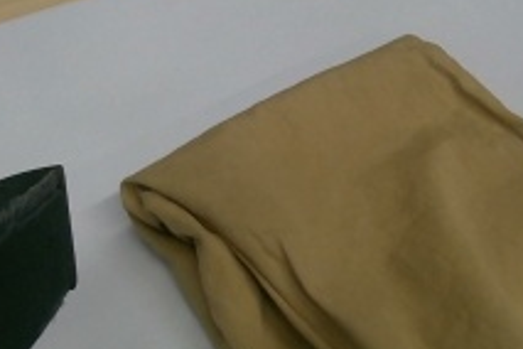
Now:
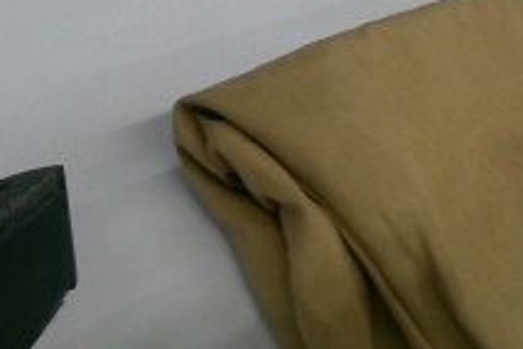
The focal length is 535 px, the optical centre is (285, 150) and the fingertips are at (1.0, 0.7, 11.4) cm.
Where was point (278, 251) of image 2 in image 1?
[194, 269]
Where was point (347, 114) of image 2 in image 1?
[234, 172]
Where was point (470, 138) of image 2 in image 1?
[336, 172]
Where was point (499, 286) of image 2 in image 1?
[351, 271]
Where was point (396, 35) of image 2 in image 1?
[278, 108]
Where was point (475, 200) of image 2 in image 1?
[338, 215]
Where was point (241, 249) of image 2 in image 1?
[176, 272]
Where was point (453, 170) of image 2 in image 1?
[322, 197]
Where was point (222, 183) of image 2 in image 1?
[157, 230]
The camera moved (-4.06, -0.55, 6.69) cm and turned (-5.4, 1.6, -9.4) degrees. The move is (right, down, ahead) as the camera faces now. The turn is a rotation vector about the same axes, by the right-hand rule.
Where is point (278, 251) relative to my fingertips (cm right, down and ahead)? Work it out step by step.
Same point in image 1: (194, 269)
Lens distortion: small
Corrected for the turn = (194, 269) rotated by (5.4, -1.6, 9.4) degrees = (166, 200)
Shift in x = 166 - 278 = -112 px
Pixels from centre = 166 - 285 = -119 px
Depth = (focal length · move right - pixels from centre · move ahead) / shift = (535 · (-4.06) - (-119) · 6.69) / (-112) = (-2172.1 - (-796.11)) / (-112) = -1375.99 / (-112) = 12.3 cm
Right of the camera = (x - centre x) · depth / focal length = (278 - 285) · 12.3 / 535 = -0.2 cm
Down from the camera = (y - centre y) · depth / focal length = (251 - 150) · 12.3 / 535 = 2.3 cm
Offset = (right, down, depth) - fingertips = (-0.2, 2.3, 12.3) - (1.0, 0.7, 11.4) = (-1.2, 1.6, 0.9) cm
Would the fingertips close on that exact spot? maybe
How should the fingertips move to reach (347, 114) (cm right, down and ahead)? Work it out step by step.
Same point in image 1: (234, 172)
Lens distortion: small
Corrected for the turn = (234, 172) rotated by (5.4, -1.6, 9.4) degrees = (220, 112)
Shift in x = 220 - 347 = -127 px
Pixels from centre = 220 - 285 = -65 px
Depth = (focal length · move right - pixels from centre · move ahead) / shift = (535 · (-4.06) - (-65) · 6.69) / (-127) = (-2172.1 - (-434.85)) / (-127) = -1737.25 / (-127) = 13.7 cm
Right of the camera = (x - centre x) · depth / focal length = (347 - 285) · 13.7 / 535 = 1.6 cm
Down from the camera = (y - centre y) · depth / focal length = (114 - 150) · 13.7 / 535 = -0.9 cm
Offset = (right, down, depth) - fingertips = (1.6, -0.9, 13.7) - (1.0, 0.7, 11.4) = (0.6, -1.6, 2.3) cm
Would the fingertips close on that exact spot? no
